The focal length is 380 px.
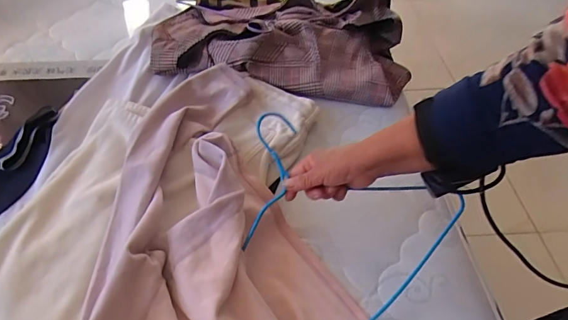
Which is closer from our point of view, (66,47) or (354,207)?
(354,207)

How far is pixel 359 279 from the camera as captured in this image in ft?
1.760

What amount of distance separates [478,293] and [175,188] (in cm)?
43.9

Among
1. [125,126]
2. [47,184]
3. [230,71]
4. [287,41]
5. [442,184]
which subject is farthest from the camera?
[287,41]

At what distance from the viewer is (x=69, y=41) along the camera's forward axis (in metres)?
0.765

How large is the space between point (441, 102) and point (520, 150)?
82mm

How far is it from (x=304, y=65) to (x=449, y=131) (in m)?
0.380

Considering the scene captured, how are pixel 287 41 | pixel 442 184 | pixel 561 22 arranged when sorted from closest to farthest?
pixel 561 22 < pixel 442 184 < pixel 287 41

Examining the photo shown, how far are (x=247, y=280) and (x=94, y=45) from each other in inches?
23.74

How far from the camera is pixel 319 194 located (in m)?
0.489

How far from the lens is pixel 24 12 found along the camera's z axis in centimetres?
84.1

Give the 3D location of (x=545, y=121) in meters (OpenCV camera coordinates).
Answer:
(0.214, -0.031, 0.357)

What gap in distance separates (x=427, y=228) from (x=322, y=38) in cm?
40.1

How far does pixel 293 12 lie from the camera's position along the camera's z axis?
0.796m

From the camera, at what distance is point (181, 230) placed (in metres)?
0.464

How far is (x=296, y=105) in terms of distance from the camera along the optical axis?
0.667 metres

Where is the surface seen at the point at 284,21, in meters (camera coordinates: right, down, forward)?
(-0.003, -0.263, 0.757)

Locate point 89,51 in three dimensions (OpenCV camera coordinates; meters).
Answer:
(-0.405, -0.227, 0.762)

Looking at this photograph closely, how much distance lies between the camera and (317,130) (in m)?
0.687

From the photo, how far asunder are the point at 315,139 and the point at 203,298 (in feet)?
1.163

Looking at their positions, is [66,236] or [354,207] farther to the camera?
[354,207]

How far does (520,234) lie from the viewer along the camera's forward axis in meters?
1.161

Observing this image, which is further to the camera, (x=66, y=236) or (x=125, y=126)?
(x=125, y=126)
